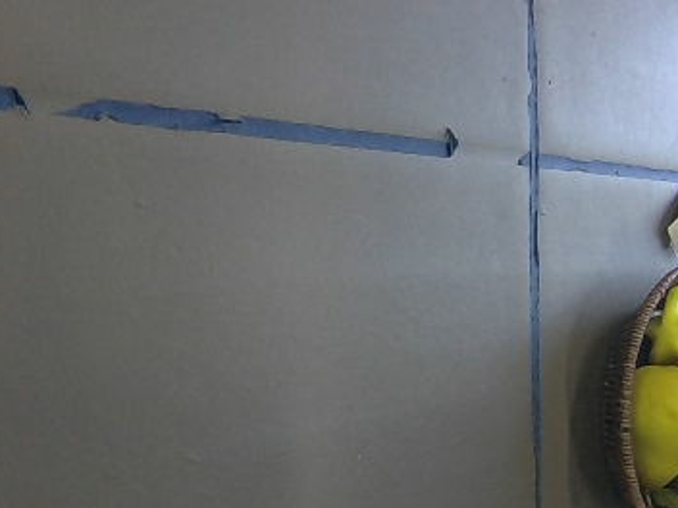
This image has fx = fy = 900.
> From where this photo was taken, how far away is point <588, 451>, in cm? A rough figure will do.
Around 67 cm.
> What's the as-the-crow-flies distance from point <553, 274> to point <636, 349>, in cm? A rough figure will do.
Around 8 cm.
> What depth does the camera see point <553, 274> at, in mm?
Around 644 mm.
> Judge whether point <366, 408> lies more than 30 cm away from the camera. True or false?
True.
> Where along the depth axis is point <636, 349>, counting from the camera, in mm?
Around 638 mm.
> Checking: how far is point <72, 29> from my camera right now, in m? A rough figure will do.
Around 0.39 m.
